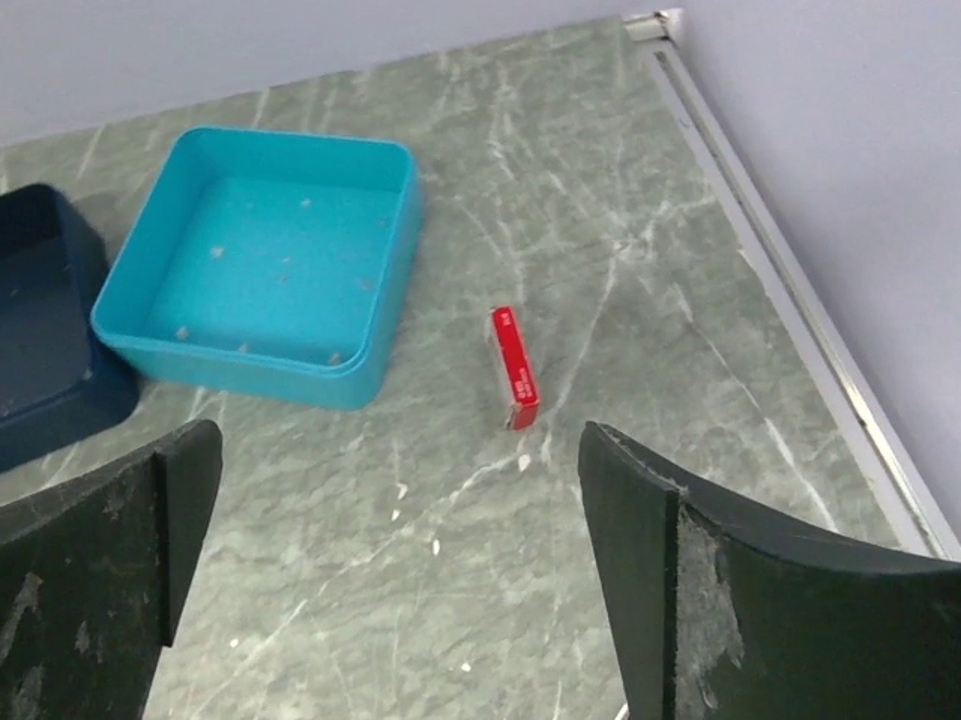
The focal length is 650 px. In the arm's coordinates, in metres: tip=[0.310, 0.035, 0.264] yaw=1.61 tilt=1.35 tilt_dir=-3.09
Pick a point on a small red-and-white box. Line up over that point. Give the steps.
Small red-and-white box: pixel (520, 390)
Where the gripper would land: (453, 593)
Error right in the image ≈ 0.044 m
Error up in the image ≈ 0.109 m
Image right, in the arm's axes = (cos(yaw), sin(yaw)) = (cos(1.61), sin(1.61)) = (-0.039, 0.999)
Image up, in the arm's axes = (-sin(yaw), cos(yaw)) = (-0.999, -0.039)
Move = error right × image right + error up × image up = 0.044 × (-0.039, 0.999) + 0.109 × (-0.999, -0.039) = (-0.111, 0.040) m
Target = tip + move = (0.310, 0.035) + (-0.111, 0.040) = (0.199, 0.075) m
Distance to move = √((-0.111)² + 0.040²) = 0.118 m
Lined up already (within 0.02 m)? 0.118 ≥ 0.02, so no
